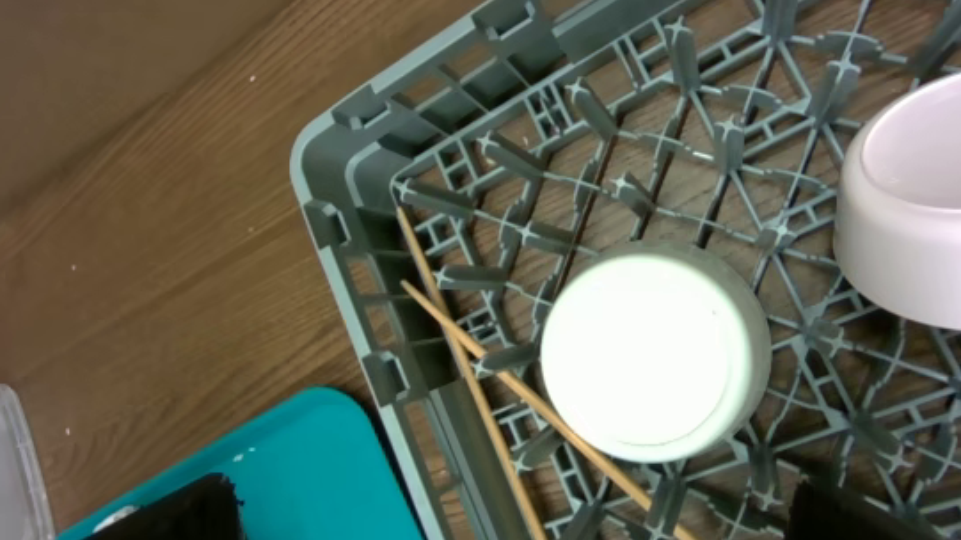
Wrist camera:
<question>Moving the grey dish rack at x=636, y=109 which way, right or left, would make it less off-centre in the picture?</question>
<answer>left</answer>
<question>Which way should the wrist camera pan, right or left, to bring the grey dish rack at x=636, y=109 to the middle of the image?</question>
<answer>right</answer>
